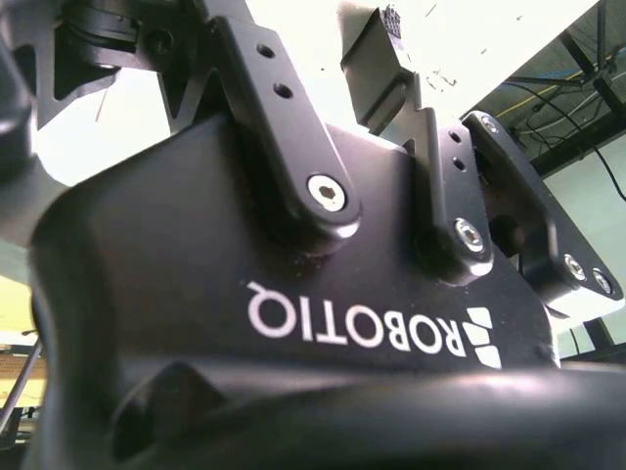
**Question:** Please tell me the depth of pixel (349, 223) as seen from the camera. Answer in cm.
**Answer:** Roughly 7.6 centimeters.

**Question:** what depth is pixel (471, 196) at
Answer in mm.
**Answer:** About 105 millimeters.

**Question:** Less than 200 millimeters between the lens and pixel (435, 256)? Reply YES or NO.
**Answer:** YES.

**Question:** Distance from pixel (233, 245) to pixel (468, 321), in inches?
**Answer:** Close to 2.2 inches.

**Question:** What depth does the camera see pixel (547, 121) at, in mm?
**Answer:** Somewhere near 1680 millimeters.

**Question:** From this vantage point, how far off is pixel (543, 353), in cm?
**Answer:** Depth: 9.6 centimeters.

